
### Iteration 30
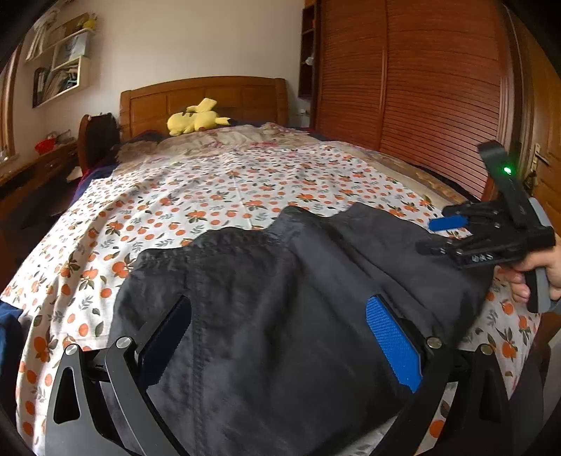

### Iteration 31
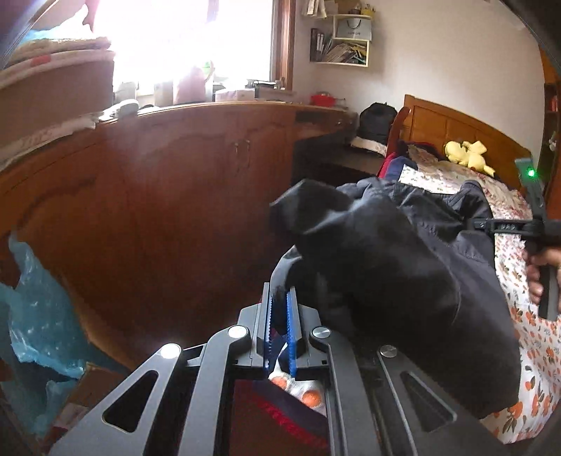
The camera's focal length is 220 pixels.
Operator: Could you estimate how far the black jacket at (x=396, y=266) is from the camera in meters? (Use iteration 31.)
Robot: 0.08 meters
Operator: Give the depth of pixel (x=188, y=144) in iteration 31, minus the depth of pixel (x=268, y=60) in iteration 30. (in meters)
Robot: -1.02 meters
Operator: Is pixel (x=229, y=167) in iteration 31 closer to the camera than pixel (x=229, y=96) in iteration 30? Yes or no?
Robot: yes
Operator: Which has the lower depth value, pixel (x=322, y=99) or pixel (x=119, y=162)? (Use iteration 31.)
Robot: pixel (x=119, y=162)
